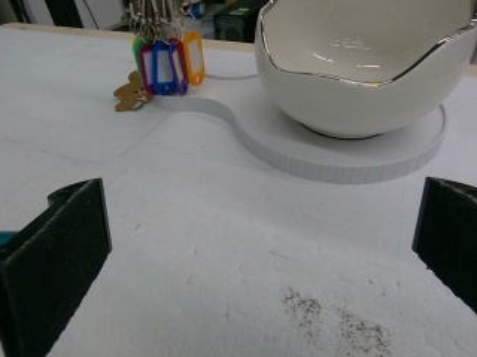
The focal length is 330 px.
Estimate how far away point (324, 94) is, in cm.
18.8
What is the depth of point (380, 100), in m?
0.182
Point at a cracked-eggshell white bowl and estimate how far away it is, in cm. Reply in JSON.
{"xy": [364, 60], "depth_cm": 25.6}
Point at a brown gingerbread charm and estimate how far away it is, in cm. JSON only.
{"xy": [133, 95], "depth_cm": 31.8}
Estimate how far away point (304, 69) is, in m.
0.257
